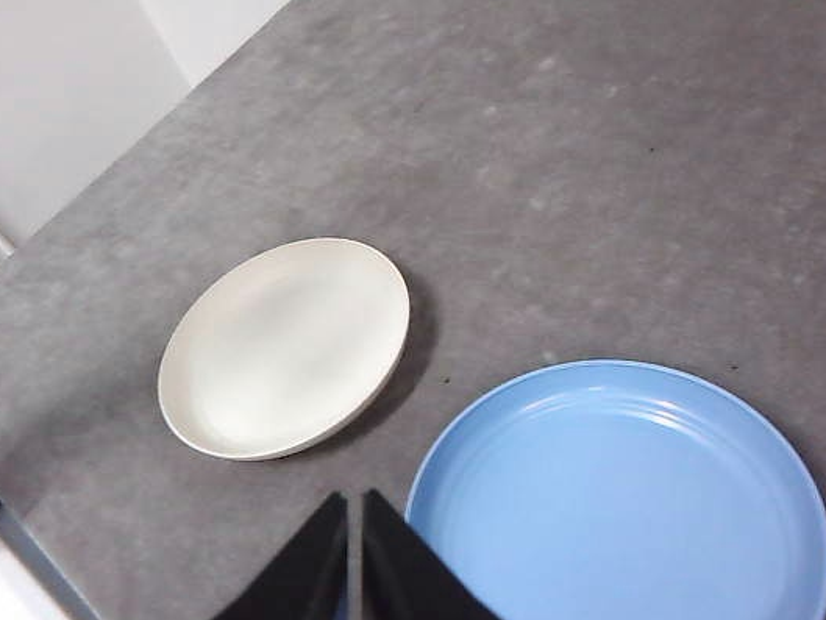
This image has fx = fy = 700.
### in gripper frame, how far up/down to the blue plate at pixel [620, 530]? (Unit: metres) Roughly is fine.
down by 0.15 m

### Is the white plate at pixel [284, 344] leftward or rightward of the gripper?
left

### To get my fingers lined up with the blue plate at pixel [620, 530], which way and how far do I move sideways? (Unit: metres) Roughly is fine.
right by 0.14 m

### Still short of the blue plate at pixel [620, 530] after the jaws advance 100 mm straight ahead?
yes

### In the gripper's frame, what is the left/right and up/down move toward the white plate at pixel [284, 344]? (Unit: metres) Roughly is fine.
left by 0.05 m / down by 0.12 m

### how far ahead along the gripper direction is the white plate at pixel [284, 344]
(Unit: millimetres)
397 mm

